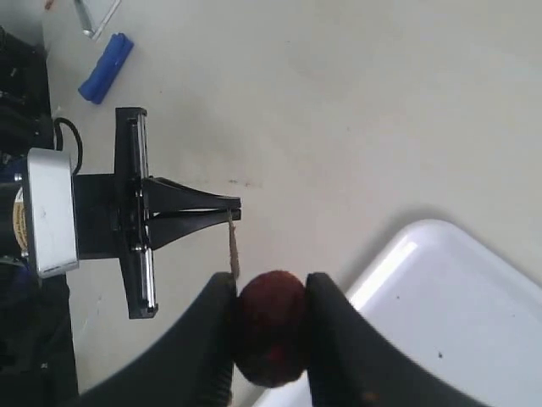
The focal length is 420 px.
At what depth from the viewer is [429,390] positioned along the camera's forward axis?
0.214 feet

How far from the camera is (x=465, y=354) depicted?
254mm

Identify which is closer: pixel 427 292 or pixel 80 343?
pixel 427 292

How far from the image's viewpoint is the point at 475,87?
0.313 metres

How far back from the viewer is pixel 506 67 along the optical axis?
30.5 centimetres

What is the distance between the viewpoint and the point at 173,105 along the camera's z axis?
63.2 cm

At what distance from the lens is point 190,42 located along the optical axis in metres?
0.668

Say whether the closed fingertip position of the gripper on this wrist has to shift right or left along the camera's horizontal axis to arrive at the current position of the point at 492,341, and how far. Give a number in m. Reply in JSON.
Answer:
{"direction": "right", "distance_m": 0.131}

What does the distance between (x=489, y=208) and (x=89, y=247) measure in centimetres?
26.1

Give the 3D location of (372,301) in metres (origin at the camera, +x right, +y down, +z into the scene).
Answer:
(0.075, 0.083, 0.305)

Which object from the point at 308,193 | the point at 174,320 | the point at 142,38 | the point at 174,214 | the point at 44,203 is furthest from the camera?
the point at 142,38

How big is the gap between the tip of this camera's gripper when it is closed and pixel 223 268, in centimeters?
31.4

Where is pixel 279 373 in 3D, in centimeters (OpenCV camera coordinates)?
(0.2, 4.5, 10.1)

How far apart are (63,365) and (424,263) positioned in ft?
1.582

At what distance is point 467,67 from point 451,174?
0.089m

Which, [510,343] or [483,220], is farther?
[483,220]

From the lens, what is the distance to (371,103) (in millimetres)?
373

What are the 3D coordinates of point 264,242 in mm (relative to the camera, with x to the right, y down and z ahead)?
(-5, 53, 401)

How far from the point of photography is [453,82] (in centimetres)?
32.6

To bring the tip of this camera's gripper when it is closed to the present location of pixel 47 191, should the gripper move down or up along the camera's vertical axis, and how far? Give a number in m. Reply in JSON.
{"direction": "up", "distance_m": 0.029}

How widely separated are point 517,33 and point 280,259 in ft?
0.851

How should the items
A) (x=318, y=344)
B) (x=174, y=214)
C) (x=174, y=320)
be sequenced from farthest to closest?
(x=174, y=320) → (x=174, y=214) → (x=318, y=344)

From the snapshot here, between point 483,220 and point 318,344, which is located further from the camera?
point 483,220

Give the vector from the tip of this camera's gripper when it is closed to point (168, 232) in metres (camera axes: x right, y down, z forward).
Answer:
(-0.063, -0.003, 0.143)

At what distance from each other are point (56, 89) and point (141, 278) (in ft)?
3.387

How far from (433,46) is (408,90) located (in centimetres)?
4.2

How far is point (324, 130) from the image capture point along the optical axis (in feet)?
1.310
